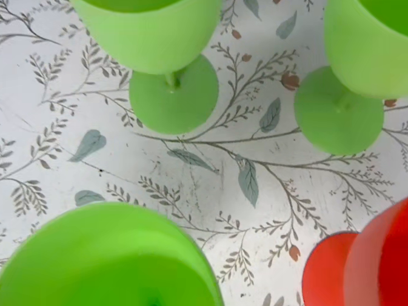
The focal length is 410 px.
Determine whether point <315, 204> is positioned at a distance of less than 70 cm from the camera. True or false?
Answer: True
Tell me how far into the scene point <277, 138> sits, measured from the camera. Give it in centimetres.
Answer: The depth is 33.1 cm.
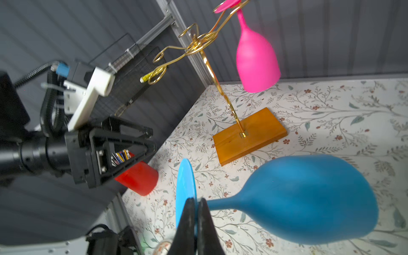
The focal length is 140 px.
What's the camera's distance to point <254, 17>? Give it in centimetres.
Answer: Approximately 48.8 cm.
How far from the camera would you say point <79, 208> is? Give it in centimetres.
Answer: Roughly 58.1 cm from the viewpoint.
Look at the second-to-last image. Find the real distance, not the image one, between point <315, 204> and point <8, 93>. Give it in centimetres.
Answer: The distance is about 26.5 cm.
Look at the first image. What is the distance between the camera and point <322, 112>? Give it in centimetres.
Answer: Point <322, 112> sits about 33.3 cm away.
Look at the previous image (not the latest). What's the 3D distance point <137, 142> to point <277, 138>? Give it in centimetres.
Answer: roughly 11.3 cm
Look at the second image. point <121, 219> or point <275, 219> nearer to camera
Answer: Point <275, 219>, by the look of it.
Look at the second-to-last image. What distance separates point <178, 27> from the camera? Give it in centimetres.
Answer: Roughly 18.8 cm from the viewpoint.
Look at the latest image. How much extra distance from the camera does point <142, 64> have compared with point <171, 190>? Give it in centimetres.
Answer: by 11.0 cm
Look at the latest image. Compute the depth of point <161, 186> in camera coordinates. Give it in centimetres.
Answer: Somewhere near 55.1 cm.
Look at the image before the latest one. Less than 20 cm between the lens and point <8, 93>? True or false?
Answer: False
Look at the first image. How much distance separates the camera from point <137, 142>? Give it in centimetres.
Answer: Somewhere near 33.5 cm.
